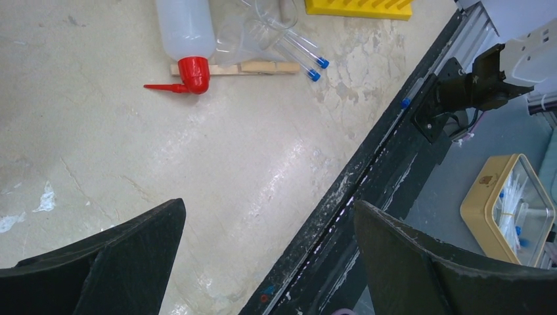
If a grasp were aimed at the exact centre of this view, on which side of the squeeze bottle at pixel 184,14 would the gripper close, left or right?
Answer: right
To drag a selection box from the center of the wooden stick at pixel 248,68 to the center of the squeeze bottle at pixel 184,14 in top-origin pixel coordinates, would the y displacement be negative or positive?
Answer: negative
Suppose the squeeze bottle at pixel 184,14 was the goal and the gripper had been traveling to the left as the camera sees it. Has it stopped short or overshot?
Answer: stopped short
